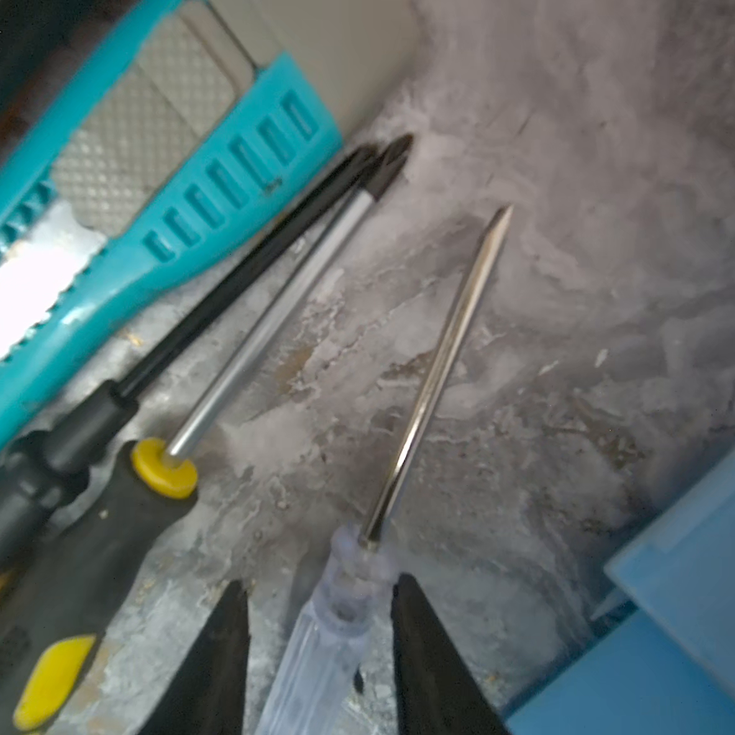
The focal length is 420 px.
Question: If you faced the camera, which of your ears, right or left, would be farther from the black-and-yellow screwdriver at column 12, row 669?
[A] left [B] right
Answer: [A] left

Question: If the camera were level and pointing due south, would the teal utility knife at column 219, row 94 be toward the east or west?
[A] west [B] east
Answer: [B] east

Question: If this photo were rotated 180 degrees, which side of the teal utility knife at column 219, row 94 would the black-and-yellow screwdriver at column 12, row 669 be on: left or right?
[A] left [B] right
Answer: [B] right

